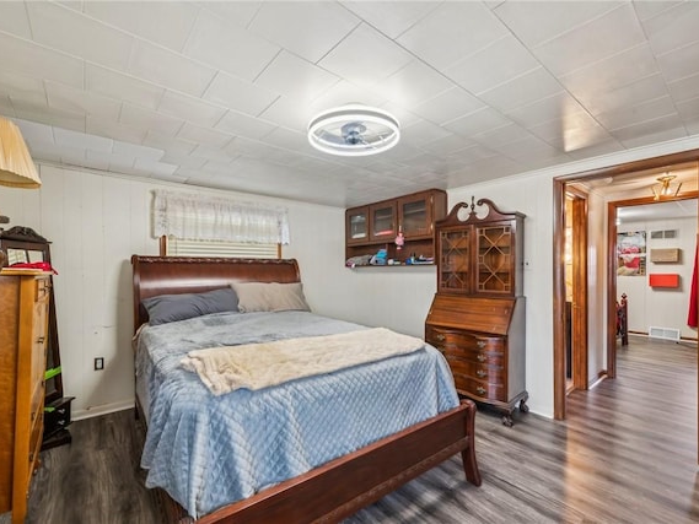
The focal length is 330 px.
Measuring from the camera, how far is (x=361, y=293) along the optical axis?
4.90 m

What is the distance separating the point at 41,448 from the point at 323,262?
10.8 feet

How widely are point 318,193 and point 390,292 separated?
165cm

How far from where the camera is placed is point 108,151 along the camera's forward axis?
2529 mm

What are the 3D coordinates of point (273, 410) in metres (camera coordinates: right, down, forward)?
(-0.33, 0.64, 1.41)

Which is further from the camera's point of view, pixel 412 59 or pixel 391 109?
pixel 391 109

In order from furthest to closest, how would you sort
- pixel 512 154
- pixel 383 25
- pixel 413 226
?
pixel 413 226, pixel 512 154, pixel 383 25

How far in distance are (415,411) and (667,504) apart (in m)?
1.47

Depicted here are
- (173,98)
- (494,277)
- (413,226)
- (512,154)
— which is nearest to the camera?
(173,98)

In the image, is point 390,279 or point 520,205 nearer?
point 520,205

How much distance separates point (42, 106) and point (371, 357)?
2.34 meters

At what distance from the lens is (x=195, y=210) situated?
3.53 metres

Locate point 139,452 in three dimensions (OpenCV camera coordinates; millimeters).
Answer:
(-1517, 1374, 2340)

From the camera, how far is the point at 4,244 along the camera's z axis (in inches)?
88.1

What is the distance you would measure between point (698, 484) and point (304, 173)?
140 inches

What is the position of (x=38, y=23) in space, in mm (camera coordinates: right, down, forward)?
(-1179, -903, 1217)

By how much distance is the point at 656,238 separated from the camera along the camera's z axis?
657 cm

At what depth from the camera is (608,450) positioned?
2474mm

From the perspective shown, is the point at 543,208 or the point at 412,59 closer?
the point at 412,59

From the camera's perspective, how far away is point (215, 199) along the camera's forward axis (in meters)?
3.67

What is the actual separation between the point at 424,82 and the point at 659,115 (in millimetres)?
1563

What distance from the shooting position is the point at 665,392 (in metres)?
3.64

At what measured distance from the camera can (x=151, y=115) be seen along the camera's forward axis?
6.45ft
